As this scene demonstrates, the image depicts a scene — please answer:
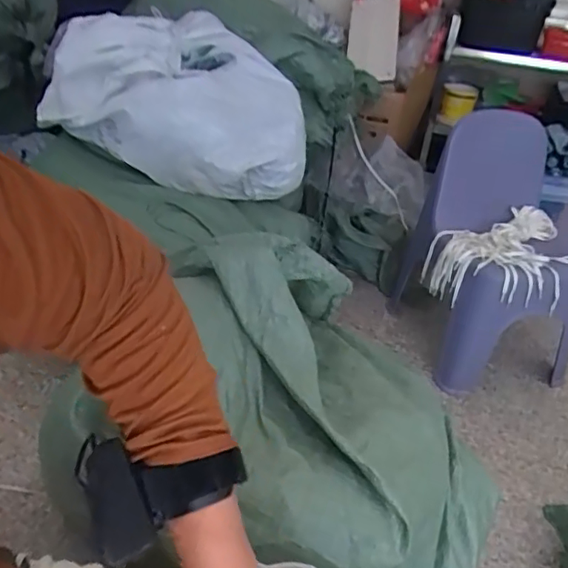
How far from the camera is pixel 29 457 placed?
1.062m

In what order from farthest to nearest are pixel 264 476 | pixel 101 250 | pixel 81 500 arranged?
pixel 81 500 → pixel 264 476 → pixel 101 250

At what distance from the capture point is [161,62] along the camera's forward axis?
1.248 m

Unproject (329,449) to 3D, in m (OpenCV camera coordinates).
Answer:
(0.053, 0.193, 0.646)

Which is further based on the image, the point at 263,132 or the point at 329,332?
the point at 263,132

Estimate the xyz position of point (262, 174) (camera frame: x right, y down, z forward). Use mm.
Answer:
(-48, -246, 1241)

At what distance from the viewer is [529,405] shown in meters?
1.315

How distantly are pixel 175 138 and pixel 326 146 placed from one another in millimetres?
539

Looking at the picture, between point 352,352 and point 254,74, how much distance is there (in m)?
0.783

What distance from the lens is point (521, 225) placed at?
4.329 ft

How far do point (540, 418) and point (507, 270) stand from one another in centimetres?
36.1

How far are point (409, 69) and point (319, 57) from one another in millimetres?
535

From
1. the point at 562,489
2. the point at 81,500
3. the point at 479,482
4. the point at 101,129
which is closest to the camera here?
the point at 81,500

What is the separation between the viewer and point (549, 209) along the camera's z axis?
1466 millimetres

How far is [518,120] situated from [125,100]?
918 millimetres

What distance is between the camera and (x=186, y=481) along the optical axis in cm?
34.0

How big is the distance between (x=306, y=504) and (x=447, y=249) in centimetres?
86.1

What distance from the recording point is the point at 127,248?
0.354 metres

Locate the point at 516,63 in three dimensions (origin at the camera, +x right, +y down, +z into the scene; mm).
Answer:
(737, -700, 1753)

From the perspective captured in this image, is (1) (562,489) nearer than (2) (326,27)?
Yes

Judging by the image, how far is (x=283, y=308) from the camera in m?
0.683

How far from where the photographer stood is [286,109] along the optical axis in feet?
4.209

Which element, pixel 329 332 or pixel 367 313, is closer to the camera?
pixel 329 332
